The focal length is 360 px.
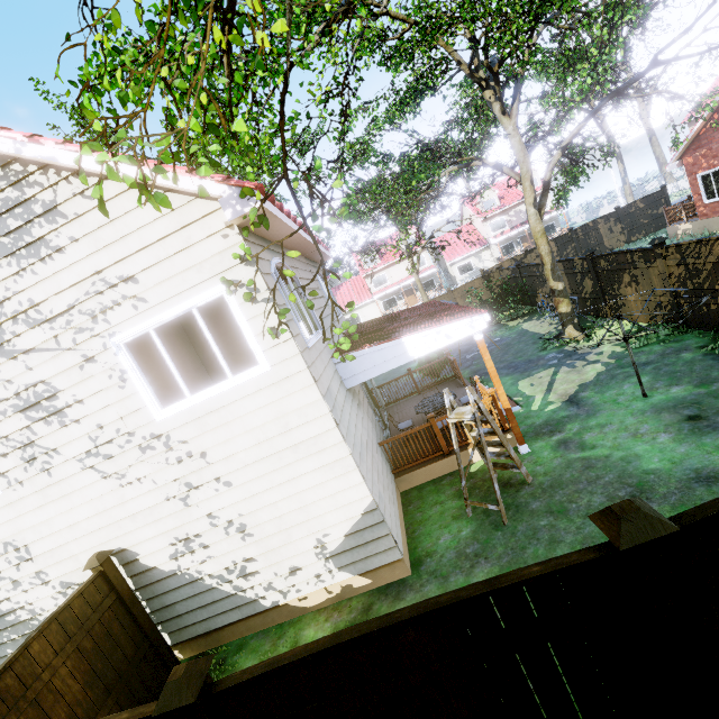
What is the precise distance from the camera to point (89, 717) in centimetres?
480

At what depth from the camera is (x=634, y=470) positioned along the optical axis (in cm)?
596

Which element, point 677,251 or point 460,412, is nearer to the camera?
point 460,412

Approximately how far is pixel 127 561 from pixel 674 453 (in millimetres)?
9294

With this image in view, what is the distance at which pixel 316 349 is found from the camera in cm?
630

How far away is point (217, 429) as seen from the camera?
556 centimetres

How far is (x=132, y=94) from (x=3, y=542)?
308 inches

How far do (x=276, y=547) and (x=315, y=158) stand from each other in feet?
27.3

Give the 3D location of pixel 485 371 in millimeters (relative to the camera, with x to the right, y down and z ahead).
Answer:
(4664, 435, 13266)

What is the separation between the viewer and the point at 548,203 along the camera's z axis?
136 feet

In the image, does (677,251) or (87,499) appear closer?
(87,499)

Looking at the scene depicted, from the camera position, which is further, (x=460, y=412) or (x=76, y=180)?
(x=460, y=412)

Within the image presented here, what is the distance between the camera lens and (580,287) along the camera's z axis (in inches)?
538

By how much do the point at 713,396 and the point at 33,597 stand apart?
42.2 feet

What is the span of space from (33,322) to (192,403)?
2.59m

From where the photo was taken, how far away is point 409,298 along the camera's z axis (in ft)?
144

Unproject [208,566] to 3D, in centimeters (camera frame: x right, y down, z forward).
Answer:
(-254, 349, 605)

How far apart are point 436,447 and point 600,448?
336 centimetres

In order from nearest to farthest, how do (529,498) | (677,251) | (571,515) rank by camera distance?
1. (571,515)
2. (529,498)
3. (677,251)

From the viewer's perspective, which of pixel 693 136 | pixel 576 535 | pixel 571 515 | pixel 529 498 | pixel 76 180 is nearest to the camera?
pixel 76 180

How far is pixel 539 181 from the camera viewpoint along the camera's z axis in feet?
134

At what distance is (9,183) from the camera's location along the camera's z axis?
4.93 meters

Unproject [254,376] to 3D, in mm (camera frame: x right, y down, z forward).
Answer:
(-1568, 260, 5367)
